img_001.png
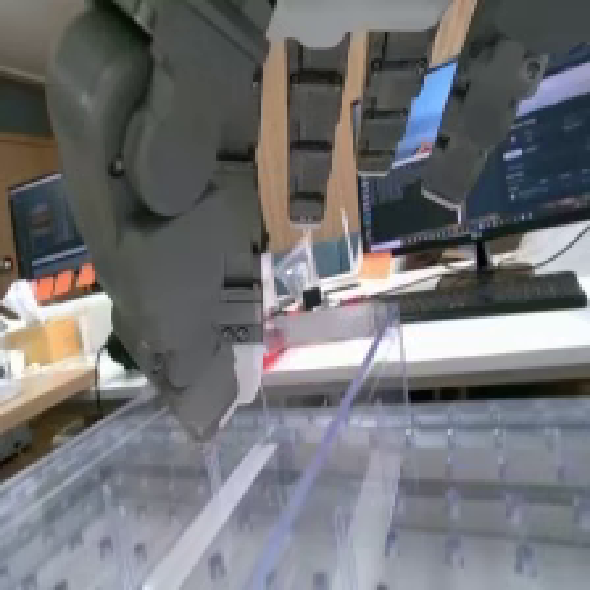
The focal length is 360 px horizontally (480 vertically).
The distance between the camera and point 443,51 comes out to two thousand one hundred ninety-seven millimetres.
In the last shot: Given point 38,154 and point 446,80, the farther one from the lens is point 38,154.
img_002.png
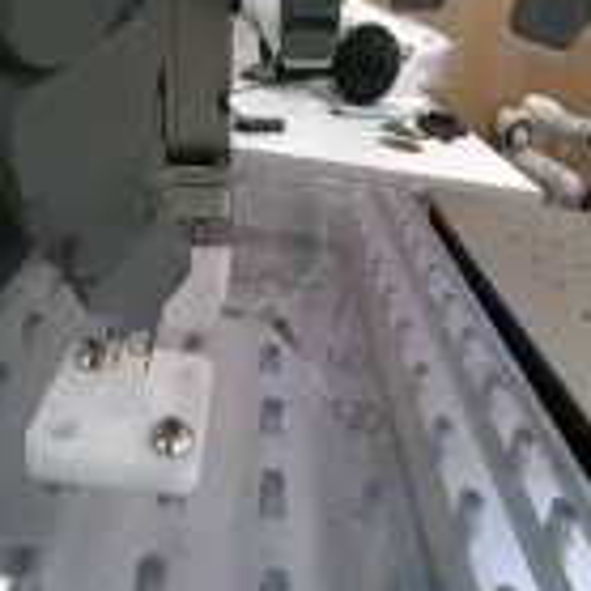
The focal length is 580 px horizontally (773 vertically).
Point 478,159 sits seven hundred thirty-nine millimetres from the camera.
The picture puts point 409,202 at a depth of three hundred thirty-two millimetres.
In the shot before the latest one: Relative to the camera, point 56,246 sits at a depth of one thousand two hundred seventy-four millimetres.
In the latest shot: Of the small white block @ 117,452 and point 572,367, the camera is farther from point 572,367.
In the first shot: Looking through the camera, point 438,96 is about eight hundred twenty-nine millimetres away.
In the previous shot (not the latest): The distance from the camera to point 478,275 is eight hundred thirty-seven millimetres.
